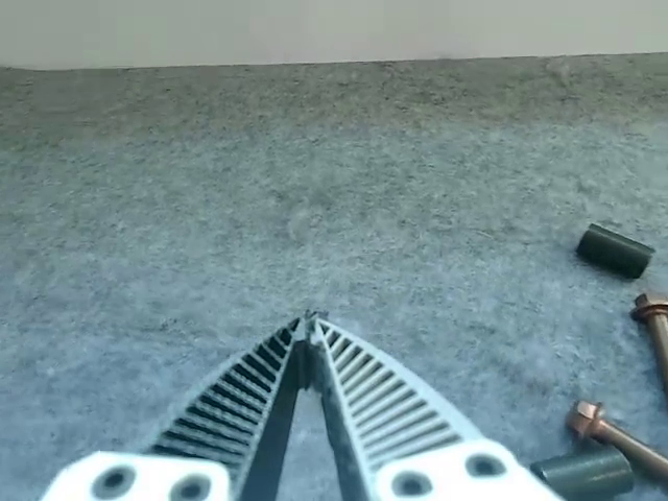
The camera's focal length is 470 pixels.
- Compute the depth of the surface at (74, 356) in camera coordinates. I need it in cm. Answer in JSON.
- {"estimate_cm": 26}
- Is the surface at (25, 165) or the surface at (99, 231) the nearer one? Answer in JSON.
- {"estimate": "surface at (99, 231)"}
- Can you measure the surface at (25, 165) to the surface at (266, 229), in cm? Answer in JSON.
- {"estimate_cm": 22}
- Give the 3D distance separating the surface at (453, 321) and the surface at (329, 105). I need it in cm. Answer in JSON.
- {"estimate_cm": 23}
- Does the surface at (266, 229) lie farther from the camera than the surface at (329, 105)? Answer in JSON.
- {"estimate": false}
